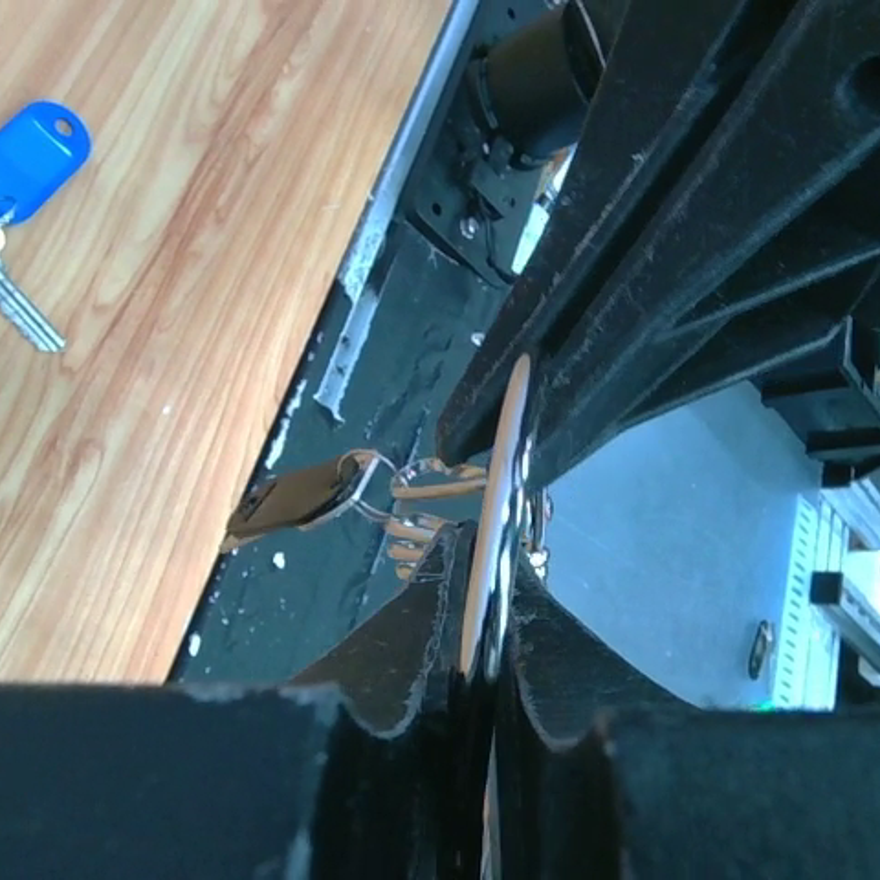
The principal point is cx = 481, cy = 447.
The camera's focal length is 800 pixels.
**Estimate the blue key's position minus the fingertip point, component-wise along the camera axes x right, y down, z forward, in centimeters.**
-14.2, -10.8, 9.8

